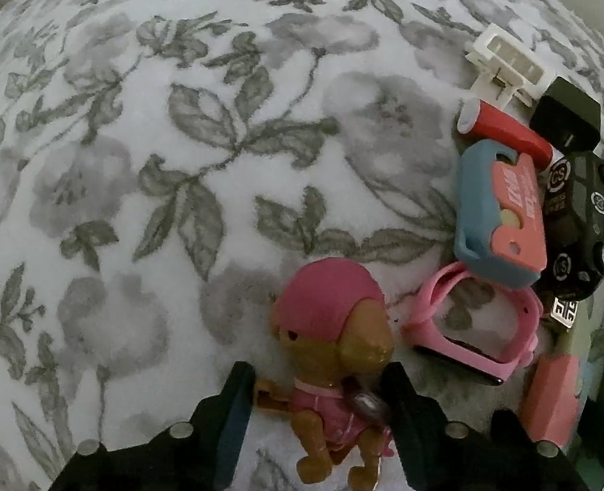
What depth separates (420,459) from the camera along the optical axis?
0.207 ft

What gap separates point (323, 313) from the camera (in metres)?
0.092

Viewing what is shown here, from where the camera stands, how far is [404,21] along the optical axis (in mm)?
171

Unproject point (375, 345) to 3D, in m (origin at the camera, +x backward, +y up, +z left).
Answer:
(-0.087, -0.028, -0.021)

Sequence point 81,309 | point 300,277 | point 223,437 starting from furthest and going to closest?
point 81,309
point 300,277
point 223,437

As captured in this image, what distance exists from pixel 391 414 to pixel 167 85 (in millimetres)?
190

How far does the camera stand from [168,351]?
120 millimetres

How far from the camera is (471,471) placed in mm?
53

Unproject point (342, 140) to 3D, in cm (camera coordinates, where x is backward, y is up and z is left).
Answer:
(-14.4, 4.9, -1.8)

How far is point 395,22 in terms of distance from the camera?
170mm

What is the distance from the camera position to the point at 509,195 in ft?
0.363

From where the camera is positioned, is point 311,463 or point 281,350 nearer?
point 311,463

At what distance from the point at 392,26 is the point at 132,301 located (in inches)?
8.54

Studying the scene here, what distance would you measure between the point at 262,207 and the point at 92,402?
120mm

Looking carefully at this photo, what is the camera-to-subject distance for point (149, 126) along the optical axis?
14.6 centimetres

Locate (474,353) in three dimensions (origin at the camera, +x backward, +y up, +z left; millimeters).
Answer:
(-104, -39, -66)

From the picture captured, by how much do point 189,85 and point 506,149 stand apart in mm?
164

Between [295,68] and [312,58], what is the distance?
1.3 centimetres

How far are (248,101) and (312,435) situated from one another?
0.150 m

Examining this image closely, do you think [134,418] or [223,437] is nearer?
[223,437]

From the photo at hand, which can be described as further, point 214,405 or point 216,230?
point 216,230

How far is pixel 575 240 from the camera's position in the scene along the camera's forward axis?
0.315 ft

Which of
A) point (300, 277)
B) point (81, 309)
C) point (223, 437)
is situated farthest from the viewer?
point (81, 309)
